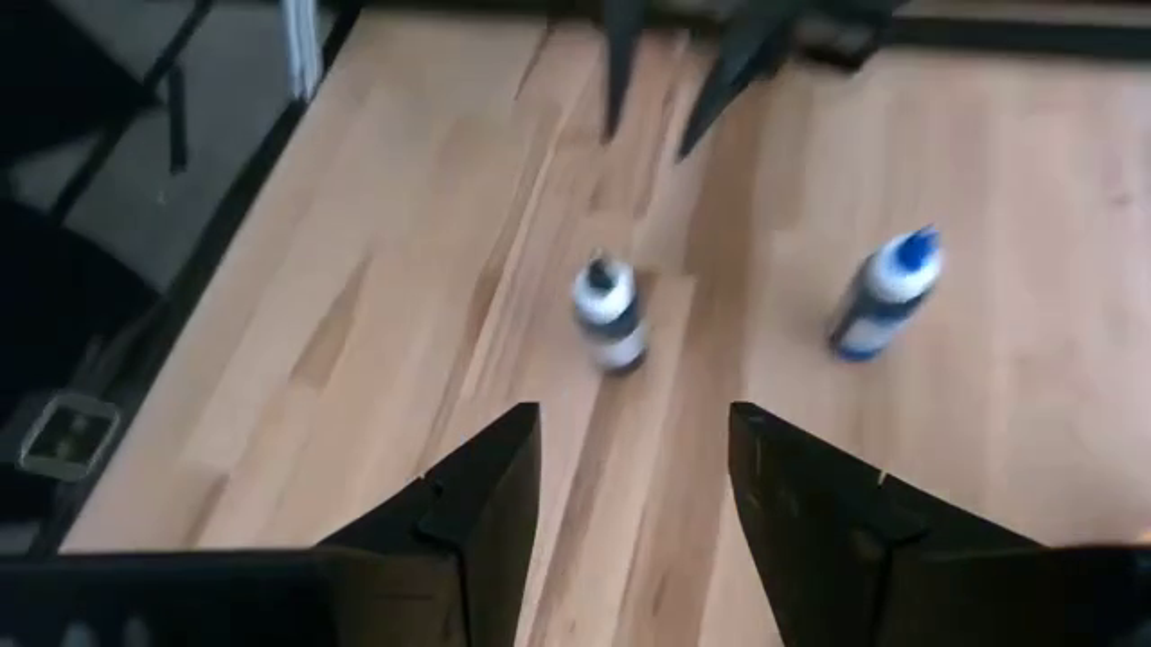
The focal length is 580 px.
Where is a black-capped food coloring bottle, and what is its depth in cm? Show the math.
Location: (605, 295)
Opposite edges: (578, 318), (641, 305)
Size in pixels = √((641 - 578)² + (318 - 305)²) = 64 px
True size ≈ 3.4 cm
Distance from the camera = focal length · true size / size in pixels = 580 · 3.4 / 64 = 30.8 cm
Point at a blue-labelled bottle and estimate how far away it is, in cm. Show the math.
Location: (896, 275)
Opposite edges: (858, 269), (913, 312)
Size in pixels = √((913 - 858)² + (312 - 269)²) = 70 px
True size ≈ 3.3 cm
Distance from the camera = focal length · true size / size in pixels = 580 · 3.3 / 70 = 27.3 cm
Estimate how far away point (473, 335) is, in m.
0.394
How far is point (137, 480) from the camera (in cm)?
38.6
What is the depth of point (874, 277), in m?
0.277
